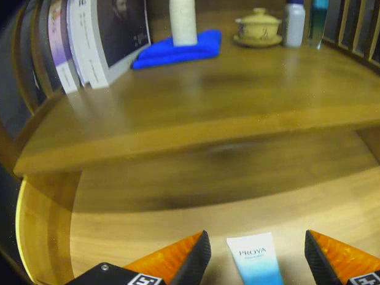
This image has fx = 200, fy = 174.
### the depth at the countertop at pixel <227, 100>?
177 mm

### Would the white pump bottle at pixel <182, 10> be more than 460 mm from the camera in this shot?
no

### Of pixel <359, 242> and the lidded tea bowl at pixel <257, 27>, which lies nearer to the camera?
pixel <359, 242>

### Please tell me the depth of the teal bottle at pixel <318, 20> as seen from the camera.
255 mm

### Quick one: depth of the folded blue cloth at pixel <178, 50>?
273 mm

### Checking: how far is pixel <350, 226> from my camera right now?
153 mm

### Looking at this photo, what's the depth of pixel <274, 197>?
210 mm

